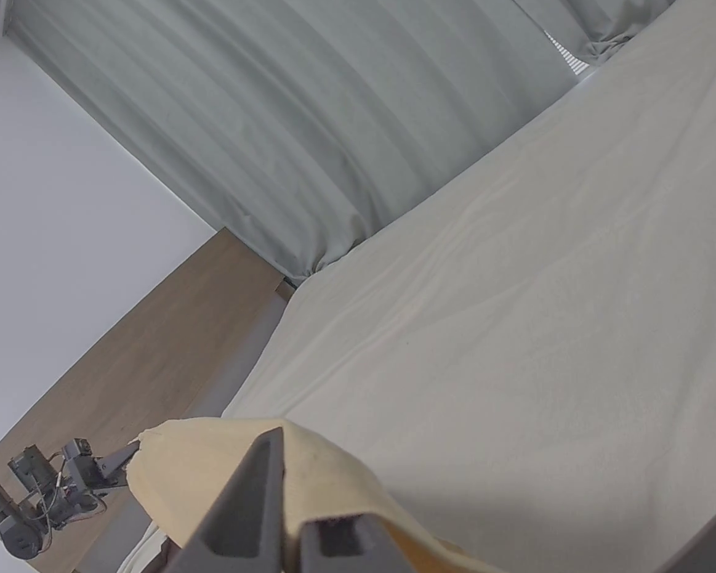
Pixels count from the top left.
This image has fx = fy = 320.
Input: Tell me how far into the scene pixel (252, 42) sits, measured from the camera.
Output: 905 millimetres
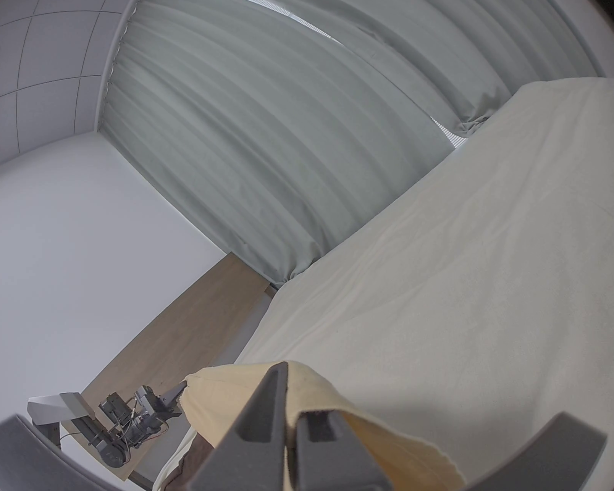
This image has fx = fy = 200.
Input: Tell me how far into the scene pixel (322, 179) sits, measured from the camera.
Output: 1055 millimetres
